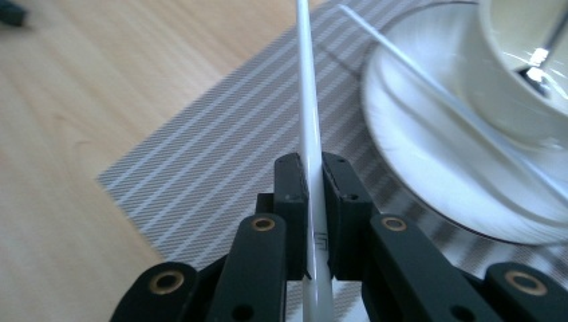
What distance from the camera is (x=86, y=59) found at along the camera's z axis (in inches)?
8.99

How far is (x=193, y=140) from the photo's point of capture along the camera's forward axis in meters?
0.21

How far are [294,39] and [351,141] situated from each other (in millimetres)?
101

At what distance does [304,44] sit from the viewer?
15.4 cm

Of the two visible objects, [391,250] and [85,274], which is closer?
[391,250]

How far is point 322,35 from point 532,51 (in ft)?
0.49

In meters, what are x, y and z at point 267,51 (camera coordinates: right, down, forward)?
(-0.013, -0.089, 0.237)

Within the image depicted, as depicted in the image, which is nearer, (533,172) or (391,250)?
(391,250)

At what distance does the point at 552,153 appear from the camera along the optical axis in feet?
0.68

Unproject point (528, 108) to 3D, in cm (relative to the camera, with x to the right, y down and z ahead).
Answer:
(12.7, -2.7, 15.0)

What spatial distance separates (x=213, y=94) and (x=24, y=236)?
15.1cm

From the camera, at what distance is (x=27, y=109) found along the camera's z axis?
21.1 centimetres

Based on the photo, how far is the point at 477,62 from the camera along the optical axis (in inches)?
6.50

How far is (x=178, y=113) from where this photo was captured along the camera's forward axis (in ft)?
0.70

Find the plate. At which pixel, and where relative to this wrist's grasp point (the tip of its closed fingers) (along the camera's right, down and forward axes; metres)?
[429, 154], offset (0.094, -0.010, 0.091)

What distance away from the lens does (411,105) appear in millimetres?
217

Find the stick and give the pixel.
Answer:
(308, 101)

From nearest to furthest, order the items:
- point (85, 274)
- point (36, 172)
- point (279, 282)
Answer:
point (279, 282), point (85, 274), point (36, 172)

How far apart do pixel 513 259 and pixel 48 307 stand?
0.29 metres
